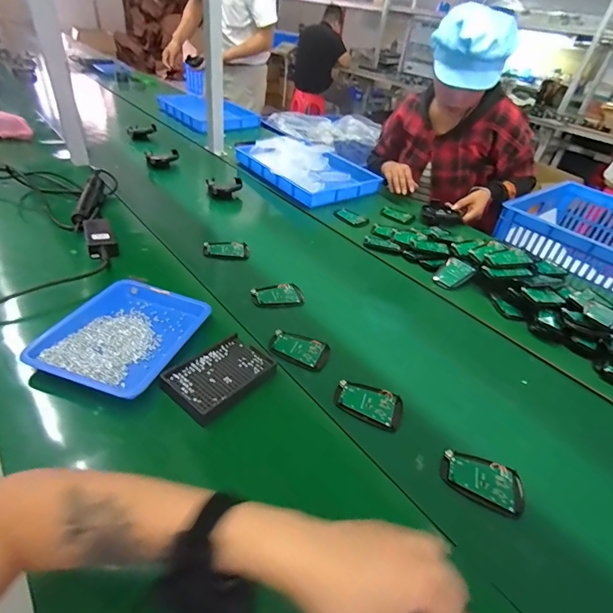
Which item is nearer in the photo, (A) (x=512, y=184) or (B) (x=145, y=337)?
(B) (x=145, y=337)

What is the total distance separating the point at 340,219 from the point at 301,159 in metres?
0.355

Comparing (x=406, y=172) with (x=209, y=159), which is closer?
(x=406, y=172)

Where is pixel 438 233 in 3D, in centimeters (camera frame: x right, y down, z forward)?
(33.9, -18.6, 97.5)

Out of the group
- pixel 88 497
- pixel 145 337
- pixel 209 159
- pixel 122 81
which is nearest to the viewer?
pixel 88 497

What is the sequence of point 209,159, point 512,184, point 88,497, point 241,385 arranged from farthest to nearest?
point 209,159 > point 512,184 > point 241,385 > point 88,497

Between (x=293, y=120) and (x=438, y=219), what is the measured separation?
1176 mm

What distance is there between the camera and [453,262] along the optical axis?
0.859 metres

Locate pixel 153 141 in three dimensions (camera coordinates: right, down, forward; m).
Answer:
(-0.559, -0.602, 1.387)

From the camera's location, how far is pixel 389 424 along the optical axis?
1.713ft

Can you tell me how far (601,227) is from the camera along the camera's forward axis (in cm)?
132.8

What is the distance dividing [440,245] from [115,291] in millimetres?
705

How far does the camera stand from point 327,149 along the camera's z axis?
141.9cm

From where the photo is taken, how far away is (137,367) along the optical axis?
1.744 feet

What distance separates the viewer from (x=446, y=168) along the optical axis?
115.8cm

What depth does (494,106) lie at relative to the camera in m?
1.069

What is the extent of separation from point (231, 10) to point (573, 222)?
182.5 cm

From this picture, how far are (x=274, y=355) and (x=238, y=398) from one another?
4.74 inches

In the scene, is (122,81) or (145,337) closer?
(145,337)

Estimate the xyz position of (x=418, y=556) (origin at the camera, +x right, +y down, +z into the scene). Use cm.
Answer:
(7.4, 16.5, 25.1)

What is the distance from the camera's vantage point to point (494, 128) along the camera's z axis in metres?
1.092

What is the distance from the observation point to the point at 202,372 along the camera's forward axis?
531mm

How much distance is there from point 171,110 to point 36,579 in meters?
1.767
